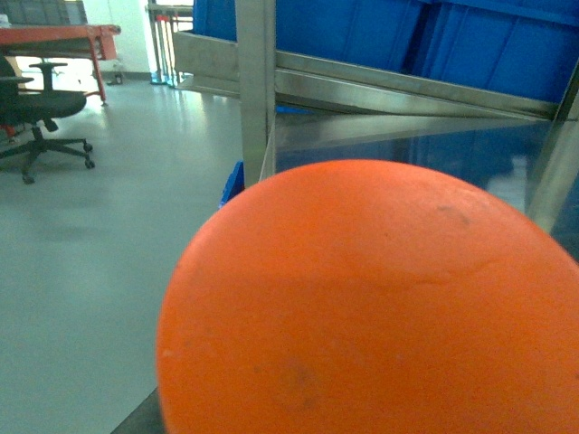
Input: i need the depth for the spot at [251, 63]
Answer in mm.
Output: 642mm
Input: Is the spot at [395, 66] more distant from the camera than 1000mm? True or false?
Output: false
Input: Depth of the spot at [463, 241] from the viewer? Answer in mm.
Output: 67mm
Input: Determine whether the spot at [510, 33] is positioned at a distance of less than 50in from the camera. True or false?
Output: true
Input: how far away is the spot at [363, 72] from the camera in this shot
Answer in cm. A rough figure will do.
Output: 70cm
